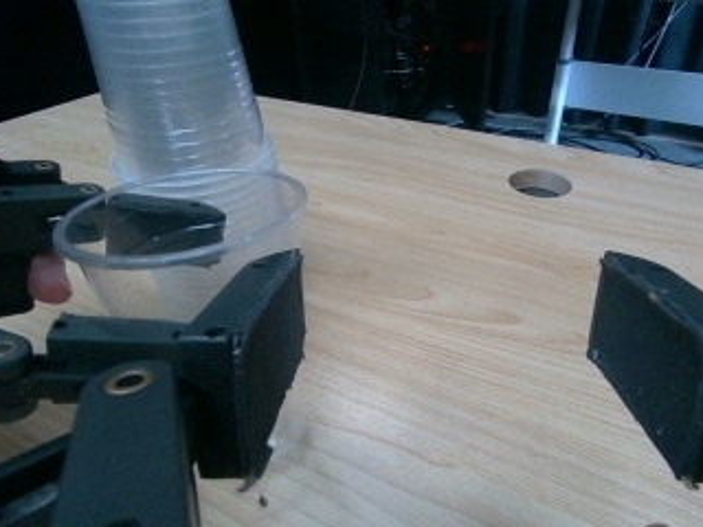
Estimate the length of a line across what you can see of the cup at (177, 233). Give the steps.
Real size ~ 7.1 cm
Edges: (96, 289), (268, 171)
Apparent size = sqrt((268 - 96)**2 + (289 - 171)**2) = 209 px
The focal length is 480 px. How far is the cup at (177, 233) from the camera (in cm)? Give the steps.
Distance = focal length * real size / apparent size = 480 * 7.1 / 209 = 16.3 cm
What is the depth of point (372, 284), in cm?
28.3
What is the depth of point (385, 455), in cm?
19.3
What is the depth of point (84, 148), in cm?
45.2
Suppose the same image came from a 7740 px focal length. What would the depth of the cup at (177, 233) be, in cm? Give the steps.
Distance = focal length * real size / apparent size = 7740 * 7.1 / 209 = 262.9 cm
